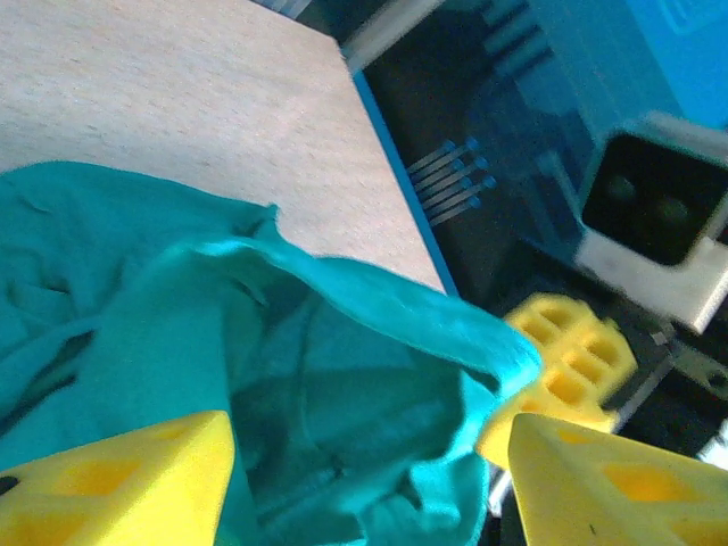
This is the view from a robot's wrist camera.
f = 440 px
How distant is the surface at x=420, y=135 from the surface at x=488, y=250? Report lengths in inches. 9.7 in.
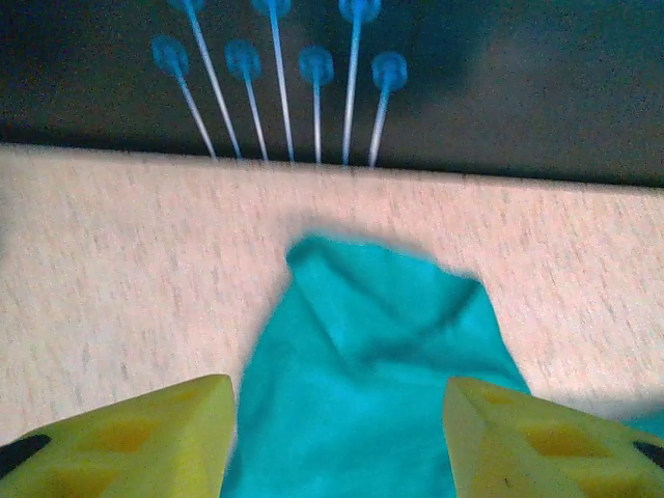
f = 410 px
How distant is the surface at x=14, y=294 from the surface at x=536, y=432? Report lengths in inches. 11.5 in.
